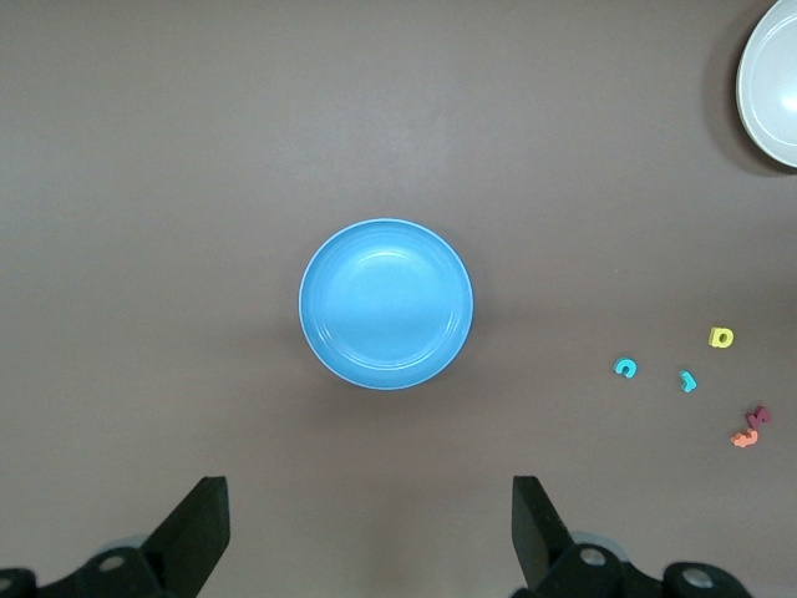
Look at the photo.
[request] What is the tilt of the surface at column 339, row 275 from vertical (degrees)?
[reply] Around 83°.
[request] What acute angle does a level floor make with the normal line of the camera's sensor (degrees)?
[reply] Around 81°.
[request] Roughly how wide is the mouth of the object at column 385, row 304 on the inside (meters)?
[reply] Around 0.19m.
